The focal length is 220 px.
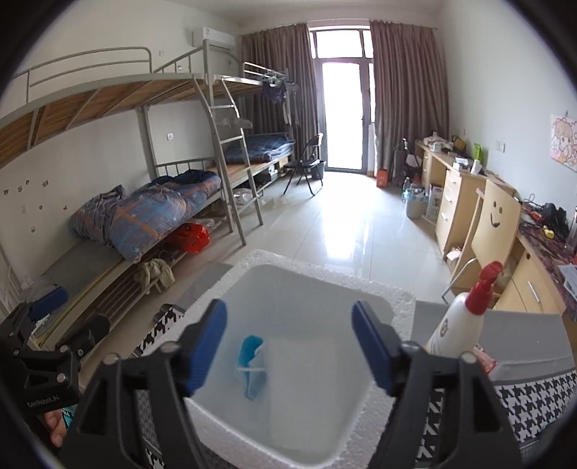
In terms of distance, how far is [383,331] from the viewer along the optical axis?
0.08m

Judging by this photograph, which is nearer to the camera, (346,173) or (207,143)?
(207,143)

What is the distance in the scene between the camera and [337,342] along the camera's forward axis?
21.2 cm

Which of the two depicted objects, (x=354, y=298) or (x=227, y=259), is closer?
(x=354, y=298)

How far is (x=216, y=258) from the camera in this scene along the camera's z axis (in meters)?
1.79

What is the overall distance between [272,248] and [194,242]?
660mm

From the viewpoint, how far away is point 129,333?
1123 millimetres

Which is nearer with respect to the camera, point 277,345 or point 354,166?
point 277,345

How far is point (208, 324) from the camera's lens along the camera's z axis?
88 millimetres

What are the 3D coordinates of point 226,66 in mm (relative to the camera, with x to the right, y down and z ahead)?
(-1032, -2960, 2644)

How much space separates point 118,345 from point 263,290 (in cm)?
149.3

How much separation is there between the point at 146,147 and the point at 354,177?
2.98 meters

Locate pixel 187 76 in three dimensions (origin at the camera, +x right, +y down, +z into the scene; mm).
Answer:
(-749, -1252, 1141)

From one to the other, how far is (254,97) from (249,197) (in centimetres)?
226.1

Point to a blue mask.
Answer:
[252, 364]

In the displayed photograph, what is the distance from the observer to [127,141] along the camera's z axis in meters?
1.65

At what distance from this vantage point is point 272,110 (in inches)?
126.55

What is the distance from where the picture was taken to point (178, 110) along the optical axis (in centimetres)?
214.6
